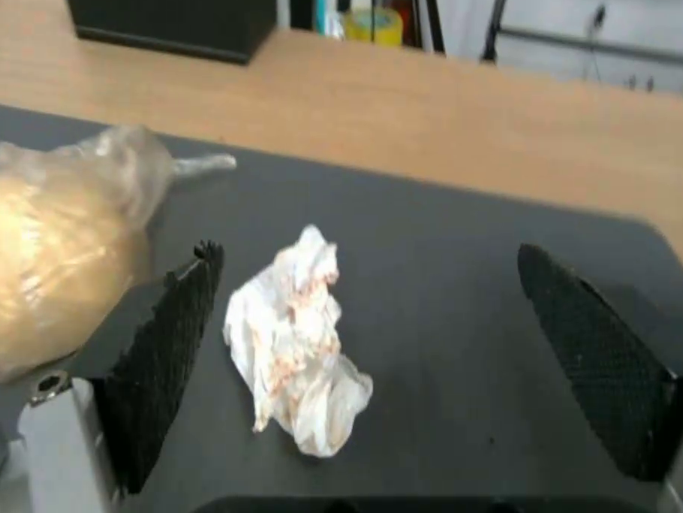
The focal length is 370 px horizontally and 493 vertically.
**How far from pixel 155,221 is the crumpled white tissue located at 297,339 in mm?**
Approx. 135 millimetres

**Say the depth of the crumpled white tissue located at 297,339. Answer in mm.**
Approx. 153 millimetres

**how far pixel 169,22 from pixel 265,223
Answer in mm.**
Approx. 263 millimetres

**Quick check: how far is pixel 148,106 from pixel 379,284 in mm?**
Approx. 254 millimetres

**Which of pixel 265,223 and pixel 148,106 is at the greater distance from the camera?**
Pixel 148,106

